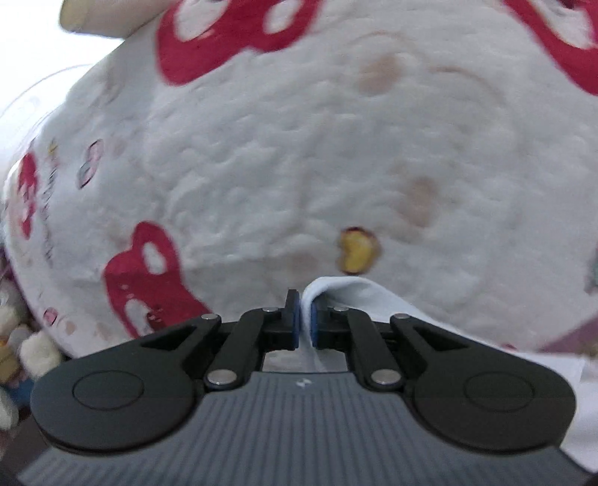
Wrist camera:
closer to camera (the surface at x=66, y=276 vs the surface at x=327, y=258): The surface at x=327, y=258.
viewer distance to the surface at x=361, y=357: 6.9 cm.
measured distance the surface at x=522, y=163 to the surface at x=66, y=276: 63.9 cm.
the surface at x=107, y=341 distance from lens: 37.5 cm.
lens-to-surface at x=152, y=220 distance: 25.2 cm.
